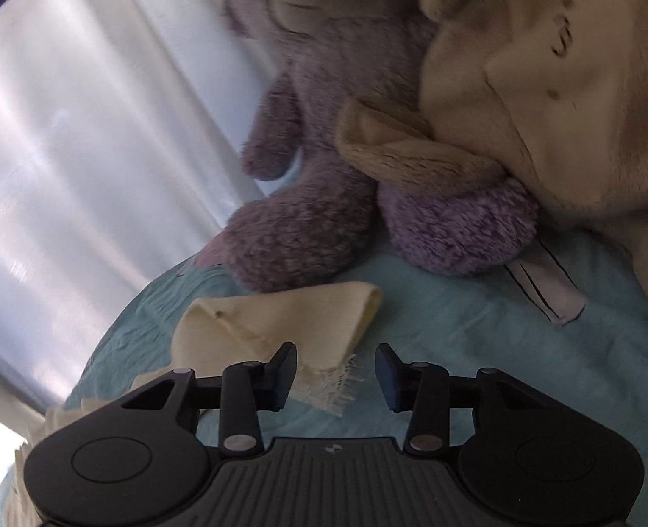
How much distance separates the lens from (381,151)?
19.2cm

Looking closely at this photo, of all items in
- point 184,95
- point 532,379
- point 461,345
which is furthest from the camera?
point 184,95

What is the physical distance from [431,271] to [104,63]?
0.49 metres

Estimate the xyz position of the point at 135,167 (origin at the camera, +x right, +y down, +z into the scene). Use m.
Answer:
(-0.283, -0.145, 0.398)

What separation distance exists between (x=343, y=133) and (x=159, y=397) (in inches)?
7.80

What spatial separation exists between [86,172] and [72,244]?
11.9cm

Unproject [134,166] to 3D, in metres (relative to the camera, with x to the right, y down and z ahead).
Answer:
(-0.285, -0.146, 0.395)

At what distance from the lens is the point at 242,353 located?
232 mm

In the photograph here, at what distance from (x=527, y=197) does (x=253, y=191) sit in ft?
1.47

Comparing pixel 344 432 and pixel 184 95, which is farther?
pixel 184 95

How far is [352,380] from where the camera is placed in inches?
7.23

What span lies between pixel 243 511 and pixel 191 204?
1.638 feet

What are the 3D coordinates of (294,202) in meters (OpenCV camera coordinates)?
(-0.024, -0.048, 0.247)

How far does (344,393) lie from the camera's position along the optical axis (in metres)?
0.18

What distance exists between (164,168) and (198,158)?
0.182 ft

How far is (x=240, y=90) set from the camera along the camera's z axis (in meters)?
0.43

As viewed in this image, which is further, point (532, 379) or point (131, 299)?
point (131, 299)

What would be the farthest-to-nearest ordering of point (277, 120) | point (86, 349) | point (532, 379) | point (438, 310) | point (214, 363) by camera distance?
point (86, 349), point (277, 120), point (214, 363), point (438, 310), point (532, 379)

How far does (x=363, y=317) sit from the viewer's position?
20.4cm

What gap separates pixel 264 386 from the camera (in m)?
0.09

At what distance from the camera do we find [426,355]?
0.18 m

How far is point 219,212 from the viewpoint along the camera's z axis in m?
0.51

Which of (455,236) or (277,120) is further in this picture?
(277,120)
